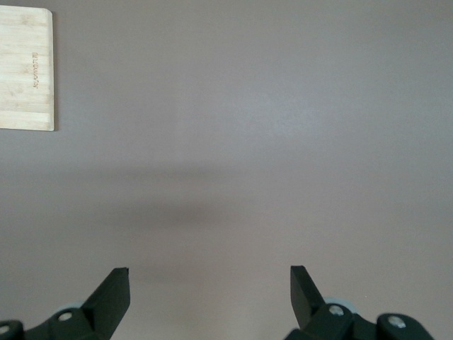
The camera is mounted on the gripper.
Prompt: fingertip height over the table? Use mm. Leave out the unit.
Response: 434

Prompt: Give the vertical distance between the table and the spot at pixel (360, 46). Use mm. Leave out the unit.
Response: 0

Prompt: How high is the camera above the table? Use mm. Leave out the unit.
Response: 589

